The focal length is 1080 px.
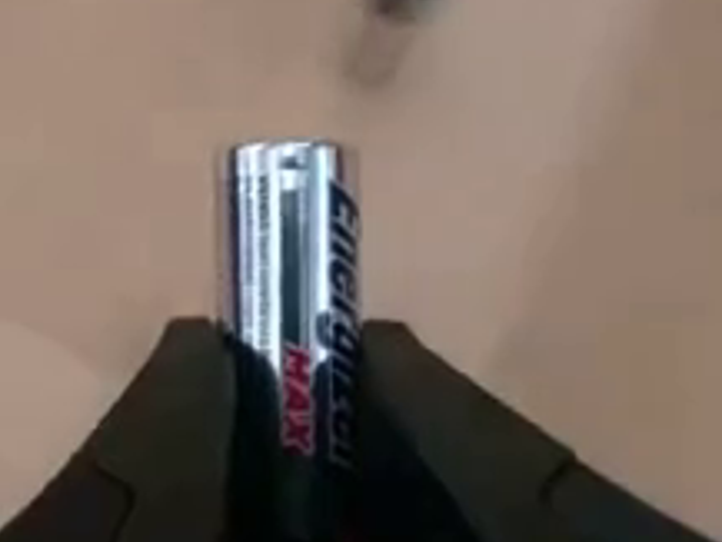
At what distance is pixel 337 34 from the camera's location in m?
0.19

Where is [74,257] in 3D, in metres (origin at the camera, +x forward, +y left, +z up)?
(0.176, 0.048, 0.002)

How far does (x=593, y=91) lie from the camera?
0.625ft

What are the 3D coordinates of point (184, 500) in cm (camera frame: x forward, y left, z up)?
(6.9, 1.1, -1.4)

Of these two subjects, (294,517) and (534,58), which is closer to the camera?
(294,517)

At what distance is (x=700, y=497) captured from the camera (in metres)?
0.18

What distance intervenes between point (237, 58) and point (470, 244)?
5.1 centimetres

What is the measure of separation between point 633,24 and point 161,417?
0.14m

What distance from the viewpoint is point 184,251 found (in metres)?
0.18

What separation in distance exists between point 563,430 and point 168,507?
12.4cm

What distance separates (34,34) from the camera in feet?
0.59

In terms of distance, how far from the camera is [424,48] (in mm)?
188

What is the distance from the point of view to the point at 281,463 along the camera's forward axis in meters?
0.09

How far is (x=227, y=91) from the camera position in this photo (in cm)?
18.3

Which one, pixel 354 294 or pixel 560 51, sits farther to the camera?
pixel 560 51

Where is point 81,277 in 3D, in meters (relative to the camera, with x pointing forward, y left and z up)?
(0.176, 0.047, -0.001)

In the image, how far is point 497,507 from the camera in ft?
0.23

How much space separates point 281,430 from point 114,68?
106 millimetres

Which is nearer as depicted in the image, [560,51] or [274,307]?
[274,307]

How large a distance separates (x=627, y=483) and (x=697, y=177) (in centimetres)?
5.2
